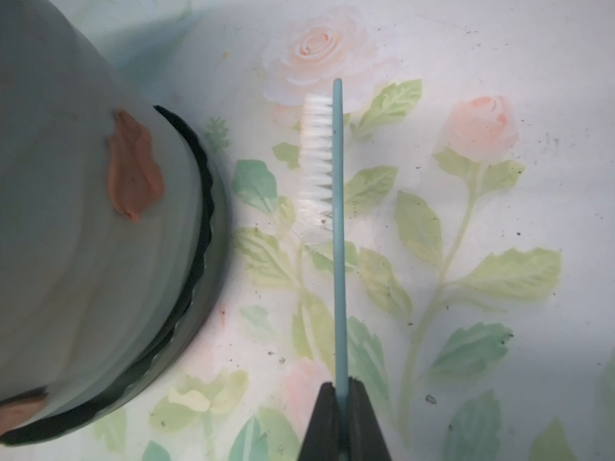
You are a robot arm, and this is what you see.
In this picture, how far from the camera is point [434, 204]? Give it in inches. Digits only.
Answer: 6.5
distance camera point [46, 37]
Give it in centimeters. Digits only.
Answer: 11.5
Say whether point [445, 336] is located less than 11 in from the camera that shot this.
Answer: yes
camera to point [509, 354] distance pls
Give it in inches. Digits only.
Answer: 5.2
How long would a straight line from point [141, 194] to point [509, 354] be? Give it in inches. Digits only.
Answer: 7.8
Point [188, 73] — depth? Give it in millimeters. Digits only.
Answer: 274
